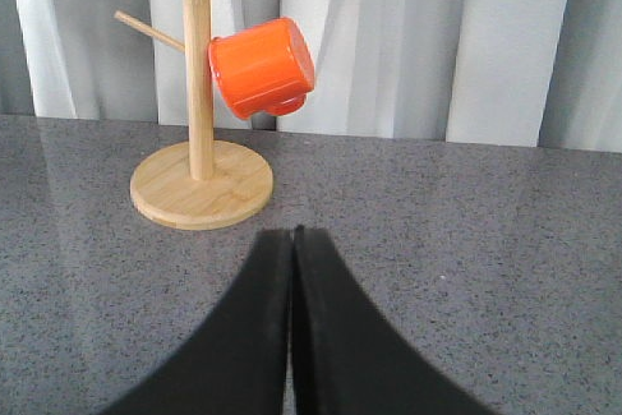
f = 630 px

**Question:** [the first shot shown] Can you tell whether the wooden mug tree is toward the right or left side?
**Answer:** left

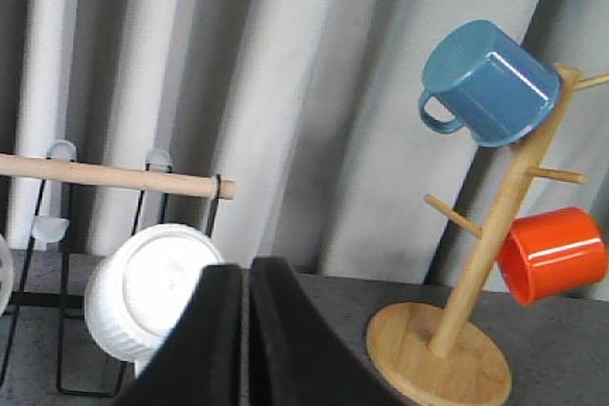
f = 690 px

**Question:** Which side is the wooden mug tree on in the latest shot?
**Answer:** right

